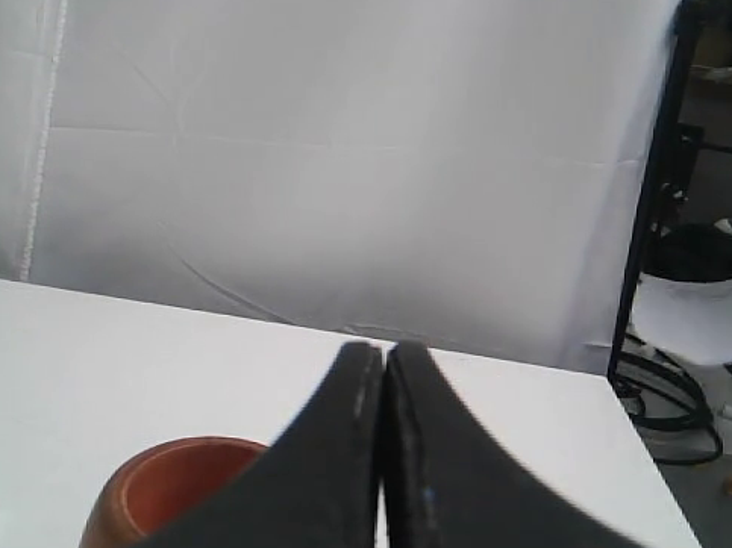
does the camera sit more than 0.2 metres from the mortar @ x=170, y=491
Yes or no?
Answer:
Yes
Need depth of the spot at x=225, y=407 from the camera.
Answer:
0.608 metres
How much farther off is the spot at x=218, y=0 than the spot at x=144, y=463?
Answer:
0.404 metres
